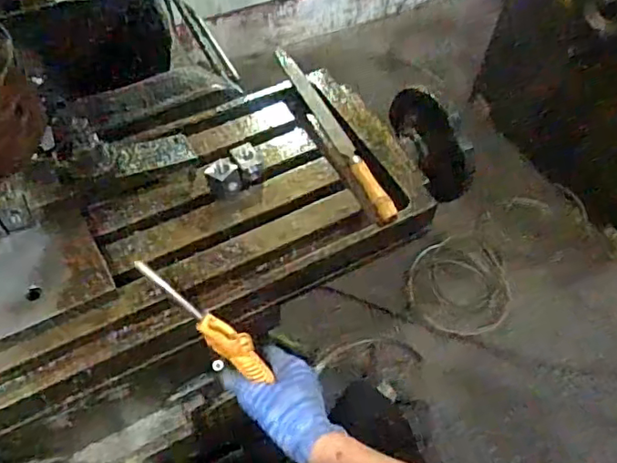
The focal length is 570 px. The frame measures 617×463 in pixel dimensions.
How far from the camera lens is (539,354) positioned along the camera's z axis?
1.318m

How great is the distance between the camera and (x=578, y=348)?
4.007ft

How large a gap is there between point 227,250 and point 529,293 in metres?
1.093

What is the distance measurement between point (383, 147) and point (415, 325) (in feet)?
3.068

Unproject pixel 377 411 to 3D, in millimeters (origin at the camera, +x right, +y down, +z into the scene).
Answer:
(146, 380, 1210)

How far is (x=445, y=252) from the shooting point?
149.5 cm

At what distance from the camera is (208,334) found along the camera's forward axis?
508 mm

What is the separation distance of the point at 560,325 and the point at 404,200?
2.764 feet

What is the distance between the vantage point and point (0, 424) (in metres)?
0.493

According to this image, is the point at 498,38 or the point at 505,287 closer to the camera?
the point at 505,287

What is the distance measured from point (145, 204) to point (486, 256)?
1081 millimetres

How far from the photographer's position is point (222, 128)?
0.652 m

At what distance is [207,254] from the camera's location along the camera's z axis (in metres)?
0.554

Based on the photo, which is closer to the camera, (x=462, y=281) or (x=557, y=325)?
(x=557, y=325)

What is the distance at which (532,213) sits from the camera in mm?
1443

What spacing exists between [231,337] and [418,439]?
781mm

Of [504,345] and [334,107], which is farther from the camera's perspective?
[504,345]

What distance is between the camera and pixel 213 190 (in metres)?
0.585

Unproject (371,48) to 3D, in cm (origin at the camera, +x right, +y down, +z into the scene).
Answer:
(24.1, -70.1, 219.8)

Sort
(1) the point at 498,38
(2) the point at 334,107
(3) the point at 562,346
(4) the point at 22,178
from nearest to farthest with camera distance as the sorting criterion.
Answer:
(4) the point at 22,178 < (2) the point at 334,107 < (3) the point at 562,346 < (1) the point at 498,38

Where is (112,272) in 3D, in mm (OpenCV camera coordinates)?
(-183, 38, 535)

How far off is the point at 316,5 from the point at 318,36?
0.454 feet

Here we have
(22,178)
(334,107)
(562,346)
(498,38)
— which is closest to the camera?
(22,178)
